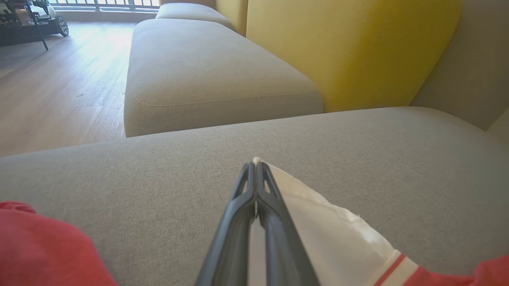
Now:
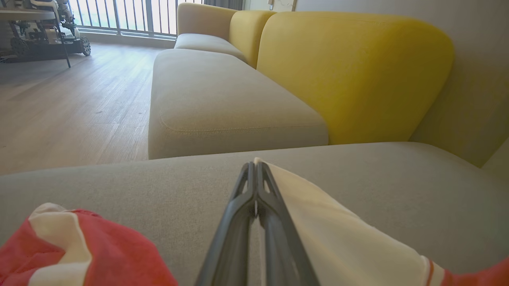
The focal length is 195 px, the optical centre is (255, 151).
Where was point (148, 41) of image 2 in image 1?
[130, 15]
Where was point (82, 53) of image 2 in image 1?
[59, 34]
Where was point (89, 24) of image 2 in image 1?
[64, 1]
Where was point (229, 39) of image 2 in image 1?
[215, 7]
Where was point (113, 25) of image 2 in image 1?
[91, 1]
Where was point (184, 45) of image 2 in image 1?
[165, 15]
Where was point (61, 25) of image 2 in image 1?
[32, 4]
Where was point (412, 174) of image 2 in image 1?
[414, 139]
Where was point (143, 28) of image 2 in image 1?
[123, 2]
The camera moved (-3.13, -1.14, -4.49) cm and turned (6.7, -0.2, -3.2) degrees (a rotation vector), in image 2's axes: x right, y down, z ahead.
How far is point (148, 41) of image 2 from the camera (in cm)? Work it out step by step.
In image 1: (130, 15)
Lens distortion: too large to triangulate
Depth ≈ 301.0 cm
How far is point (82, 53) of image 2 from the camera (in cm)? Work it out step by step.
In image 1: (59, 34)
Lens distortion: too large to triangulate
Depth ≈ 216.1 cm
